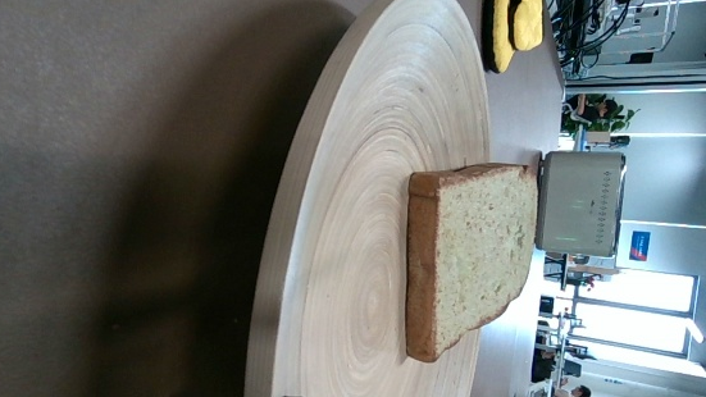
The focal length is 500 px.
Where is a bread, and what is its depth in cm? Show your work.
Position in the image: (470, 217)
Edge pixels: (469, 329), (474, 167)
Span in pixels = sqrt((474 - 469)^2 + (329 - 167)^2) = 162 px
True span: about 10.6 cm
Depth = focal length * true span / span in pixels = 500 * 10.6 / 162 = 32.7 cm
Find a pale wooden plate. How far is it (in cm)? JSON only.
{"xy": [396, 108], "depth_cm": 23.1}
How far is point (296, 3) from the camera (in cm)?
19.3
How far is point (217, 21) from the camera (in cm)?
15.4
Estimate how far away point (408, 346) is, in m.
0.310
